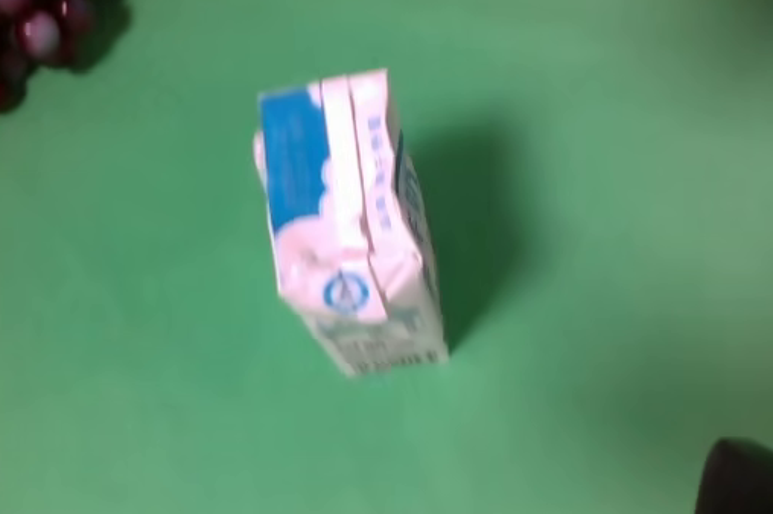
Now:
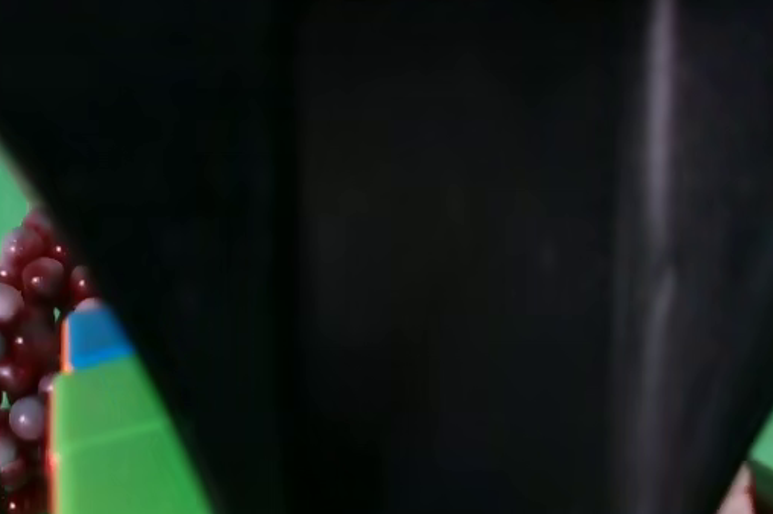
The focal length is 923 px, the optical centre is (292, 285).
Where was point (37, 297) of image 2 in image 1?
out of view
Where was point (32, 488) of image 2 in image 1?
out of view
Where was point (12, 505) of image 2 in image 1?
out of view
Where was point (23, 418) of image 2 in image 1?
out of view
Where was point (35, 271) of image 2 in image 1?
out of view
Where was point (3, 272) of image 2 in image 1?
out of view
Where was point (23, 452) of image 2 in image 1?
out of view
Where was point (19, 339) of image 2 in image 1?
out of view
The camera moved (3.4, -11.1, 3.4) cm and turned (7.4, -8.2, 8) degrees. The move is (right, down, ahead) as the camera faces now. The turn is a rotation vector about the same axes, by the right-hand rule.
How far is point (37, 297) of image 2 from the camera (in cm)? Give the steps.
Same point in image 1: out of view, so can't triangulate
Depth ≈ 39.1 cm
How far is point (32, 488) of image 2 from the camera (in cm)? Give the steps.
Same point in image 1: out of view, so can't triangulate
Depth ≈ 40.1 cm
